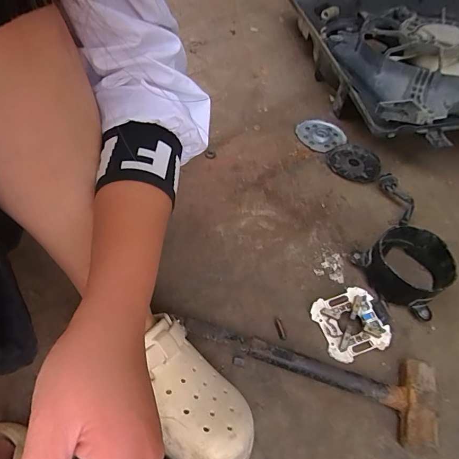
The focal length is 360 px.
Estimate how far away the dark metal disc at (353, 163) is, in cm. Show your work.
Endpoints: (326, 153), (380, 174)
Real span: about 11.7 cm
Apparent span = sqrt((380 - 326)^2 + (174 - 153)^2) = 58 px
Depth = focal length * real span / apparent span = 360 * 11.7 / 58 = 72.6 cm
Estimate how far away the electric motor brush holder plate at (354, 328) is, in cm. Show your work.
Endpoints: (321, 298), (347, 364)
Real span: about 9.9 cm
Apparent span = sqrt((347 - 321)^2 + (364 - 298)^2) = 71 px
Depth = focal length * real span / apparent span = 360 * 9.9 / 71 = 50.2 cm
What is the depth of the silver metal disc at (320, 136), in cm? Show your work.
Endpoints: (295, 128), (346, 143)
Real span: about 11.6 cm
Apparent span = sqrt((346 - 295)^2 + (143 - 128)^2) = 53 px
Depth = focal length * real span / apparent span = 360 * 11.6 / 53 = 78.8 cm
